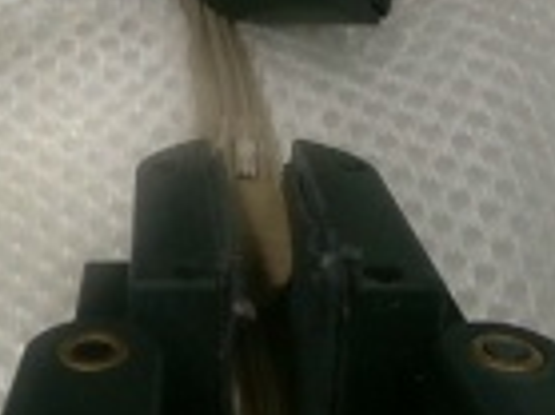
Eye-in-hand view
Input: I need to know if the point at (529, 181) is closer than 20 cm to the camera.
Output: Yes.
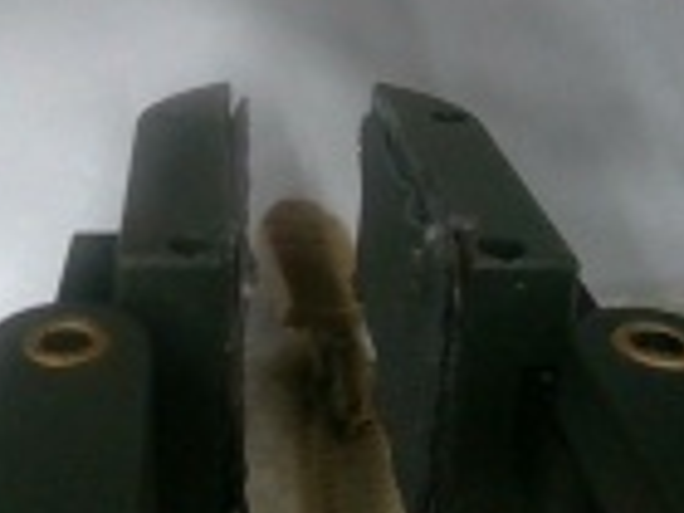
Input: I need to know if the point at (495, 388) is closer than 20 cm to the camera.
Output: Yes.
